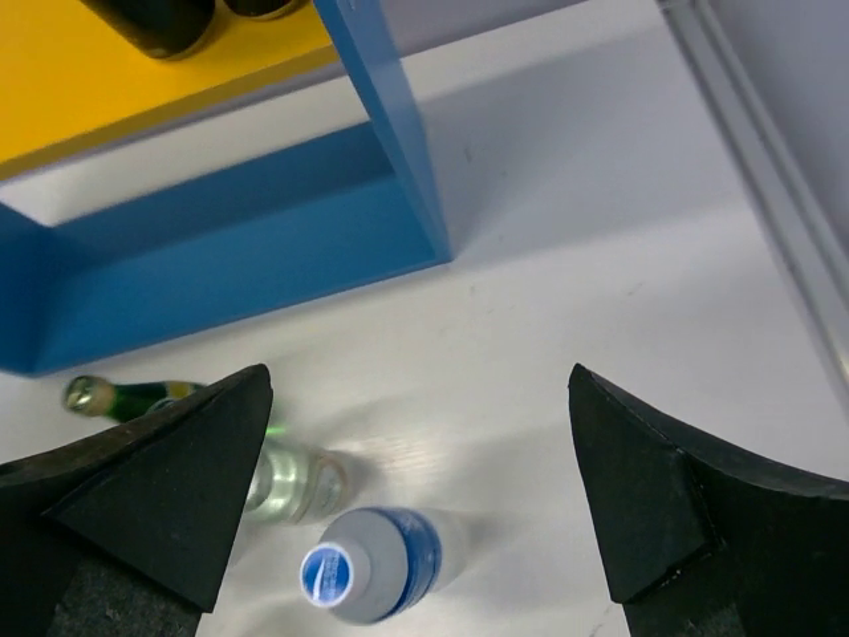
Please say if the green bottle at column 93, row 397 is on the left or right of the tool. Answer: Confirmed: left.
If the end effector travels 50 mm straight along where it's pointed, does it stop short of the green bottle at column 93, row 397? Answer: yes
